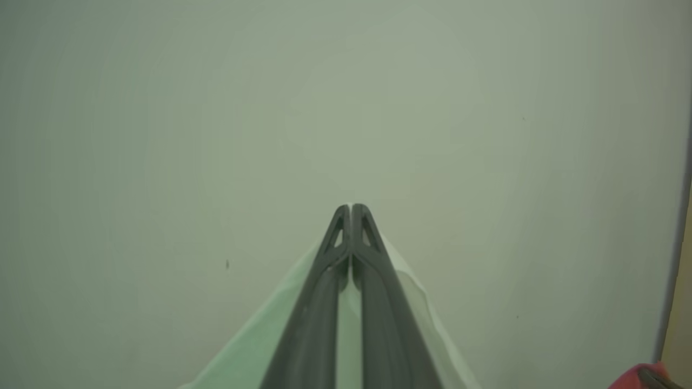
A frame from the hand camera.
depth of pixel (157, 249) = 32.7 cm
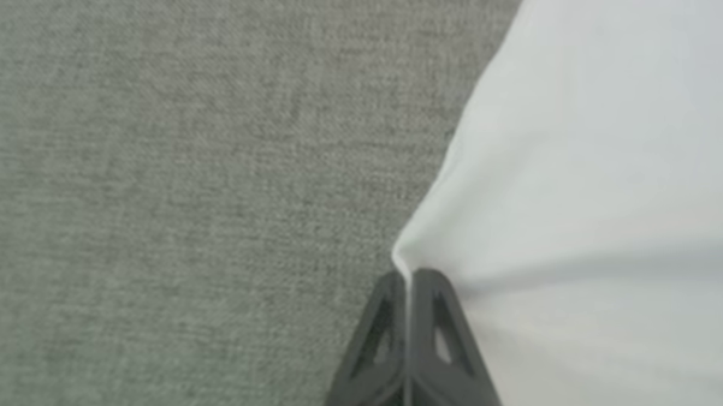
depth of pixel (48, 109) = 12.1 cm
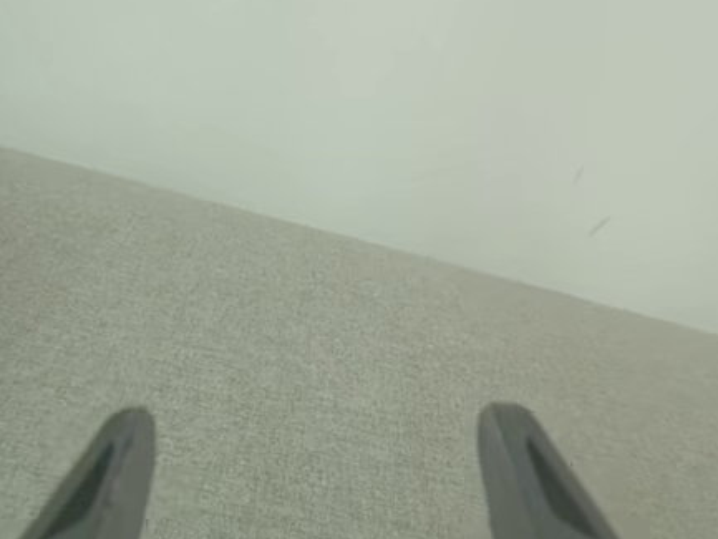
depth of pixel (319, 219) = 67.0 cm
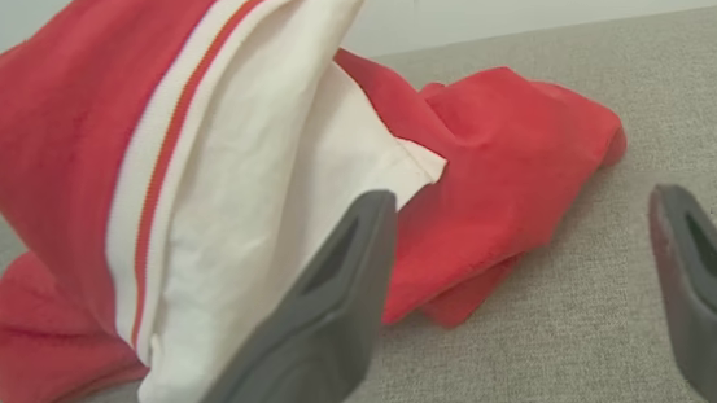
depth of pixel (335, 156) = 22.2 cm
